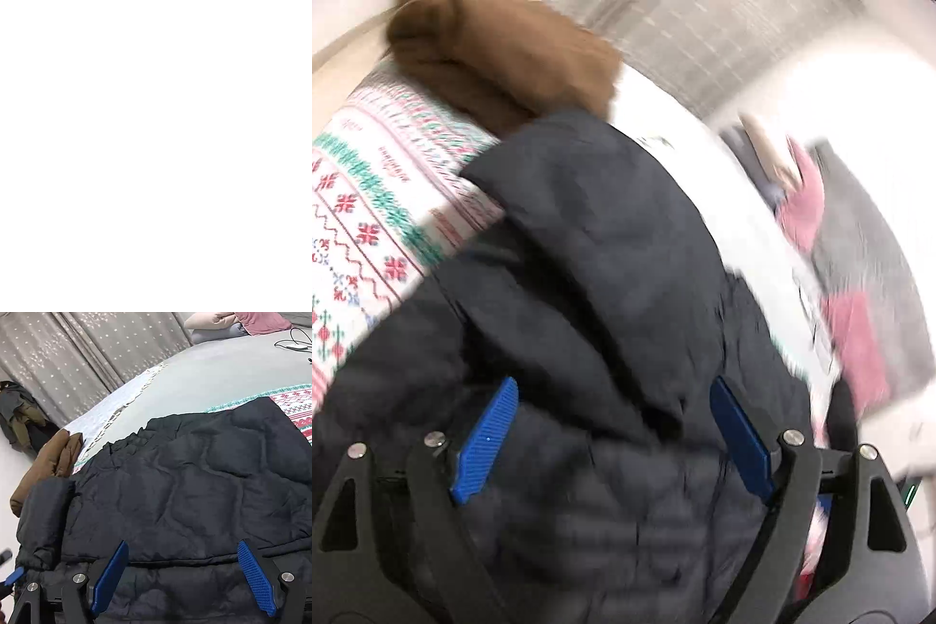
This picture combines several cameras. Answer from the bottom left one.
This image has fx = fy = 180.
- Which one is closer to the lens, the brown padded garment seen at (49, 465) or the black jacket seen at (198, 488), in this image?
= black jacket
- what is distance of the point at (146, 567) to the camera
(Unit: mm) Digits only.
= 154
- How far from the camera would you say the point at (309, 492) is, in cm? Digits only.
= 10.6
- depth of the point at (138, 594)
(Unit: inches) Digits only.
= 5.4
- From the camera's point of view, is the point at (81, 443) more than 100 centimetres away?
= No.
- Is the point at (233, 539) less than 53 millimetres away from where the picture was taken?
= No.
